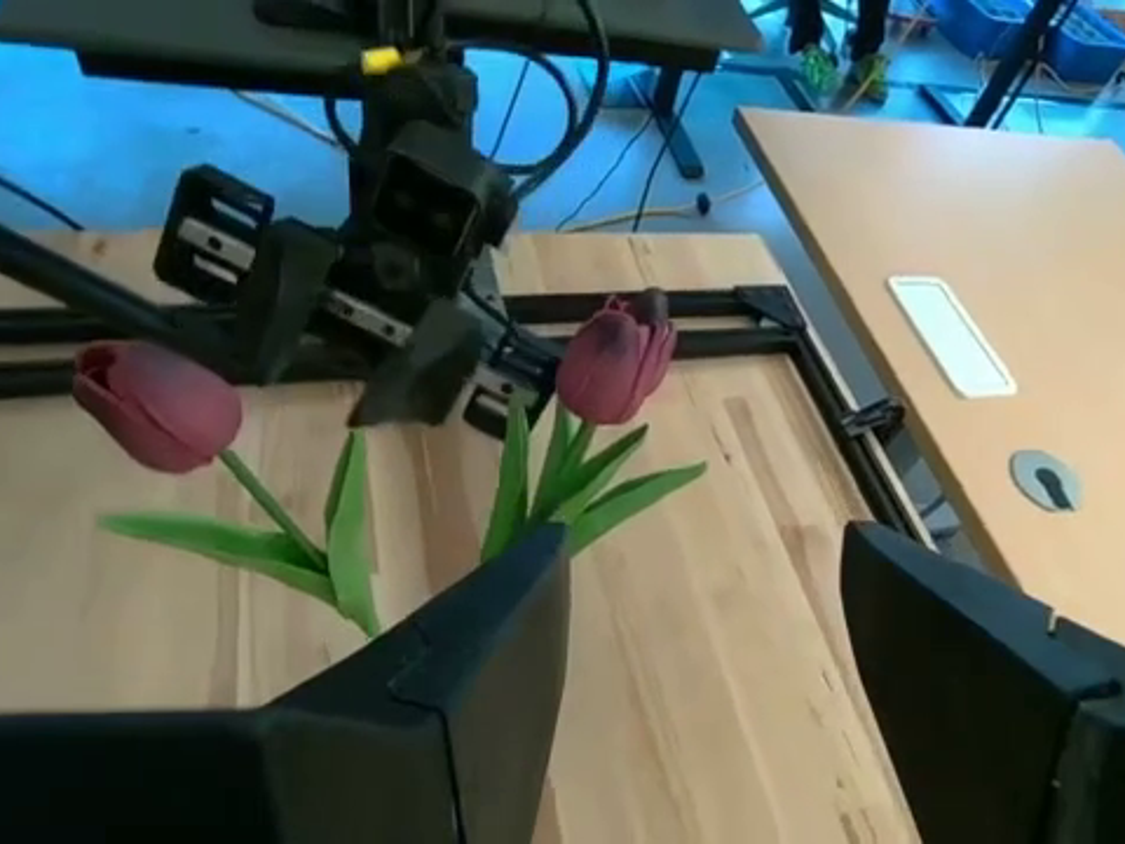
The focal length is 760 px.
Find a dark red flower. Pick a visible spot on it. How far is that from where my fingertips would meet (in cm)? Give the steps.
Where the fingertips would meet: at (717, 552), depth ~ 10.9 cm
Dark red flower: at (165, 406), depth ~ 22.6 cm
Forward = object depth - fingertip depth = 22.6 - 10.9 = 11.7 cm
Right of the fingertips ~ -15.4 cm
Down from the fingertips ~ -2.3 cm
Straight-line distance = sqrt(forward**2 + right**2 + down**2) = sqrt(11.7**2 + (-15.4)**2 + (-2.3)**2) = 19.5 cm
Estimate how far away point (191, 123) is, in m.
2.212
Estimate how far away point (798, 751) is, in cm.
52.0
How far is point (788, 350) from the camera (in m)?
0.774
